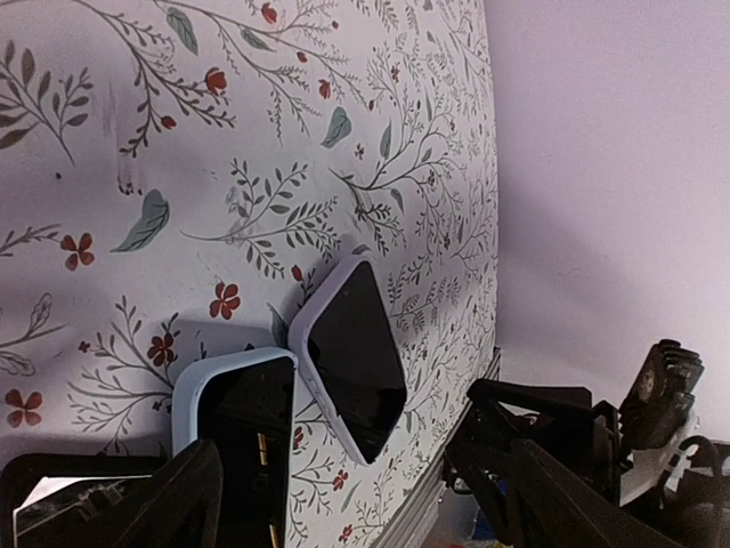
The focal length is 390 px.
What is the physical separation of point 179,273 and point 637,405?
228 millimetres

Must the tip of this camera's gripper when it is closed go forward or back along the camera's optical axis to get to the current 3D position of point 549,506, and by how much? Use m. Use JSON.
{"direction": "back", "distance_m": 0.023}

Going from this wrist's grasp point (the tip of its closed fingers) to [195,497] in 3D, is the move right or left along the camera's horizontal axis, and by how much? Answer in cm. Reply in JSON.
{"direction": "left", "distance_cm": 4.2}

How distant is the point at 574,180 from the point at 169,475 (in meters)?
0.662

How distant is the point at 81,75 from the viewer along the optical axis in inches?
3.67

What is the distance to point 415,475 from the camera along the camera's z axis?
14.93 inches

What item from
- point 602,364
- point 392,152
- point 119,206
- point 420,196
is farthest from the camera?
point 602,364

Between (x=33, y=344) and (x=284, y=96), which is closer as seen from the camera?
(x=33, y=344)

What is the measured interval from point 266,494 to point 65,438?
0.327 feet

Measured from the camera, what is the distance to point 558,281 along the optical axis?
61.9 centimetres

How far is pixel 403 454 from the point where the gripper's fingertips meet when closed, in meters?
0.281

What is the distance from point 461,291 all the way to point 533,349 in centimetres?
32.6

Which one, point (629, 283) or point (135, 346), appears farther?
point (629, 283)

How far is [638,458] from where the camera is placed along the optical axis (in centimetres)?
17.0

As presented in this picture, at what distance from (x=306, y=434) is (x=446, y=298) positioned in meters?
0.237

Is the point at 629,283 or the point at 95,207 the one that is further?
the point at 629,283

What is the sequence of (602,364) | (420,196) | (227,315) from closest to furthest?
(227,315) < (420,196) < (602,364)

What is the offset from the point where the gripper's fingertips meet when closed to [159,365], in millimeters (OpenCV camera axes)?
(-77, -15, 37)

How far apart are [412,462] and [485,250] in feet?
1.025

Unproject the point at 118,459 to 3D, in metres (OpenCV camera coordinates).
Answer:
(-0.087, 0.068, 0.109)

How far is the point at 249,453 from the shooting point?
0.150 m

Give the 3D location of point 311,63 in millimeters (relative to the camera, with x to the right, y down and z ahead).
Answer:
(-27, -112, 191)

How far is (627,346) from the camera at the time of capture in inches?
22.53

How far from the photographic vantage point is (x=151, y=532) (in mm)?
60

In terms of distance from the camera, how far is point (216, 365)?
129 millimetres

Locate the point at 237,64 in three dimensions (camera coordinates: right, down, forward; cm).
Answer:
(-5.4, -9.0, 14.9)

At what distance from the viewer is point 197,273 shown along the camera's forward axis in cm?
14.6
